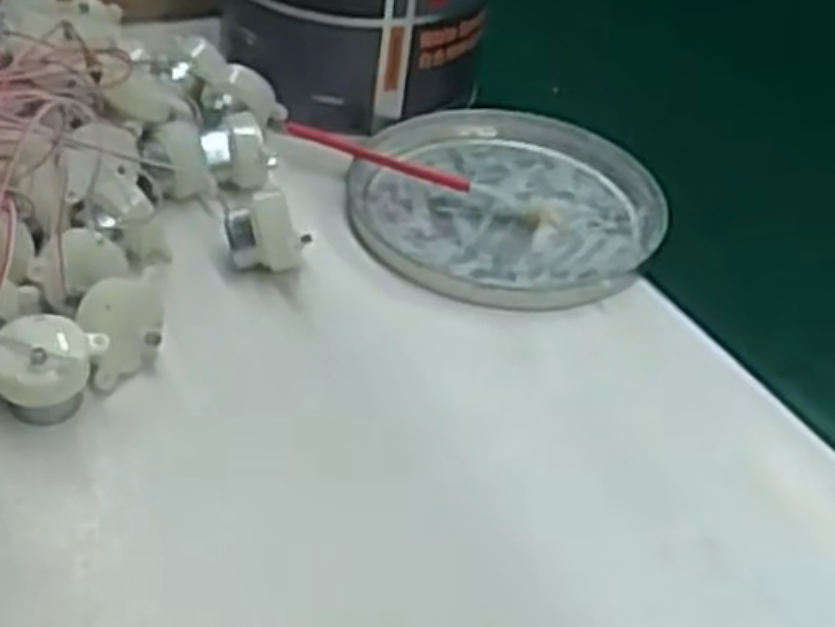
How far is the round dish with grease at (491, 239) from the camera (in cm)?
50.5
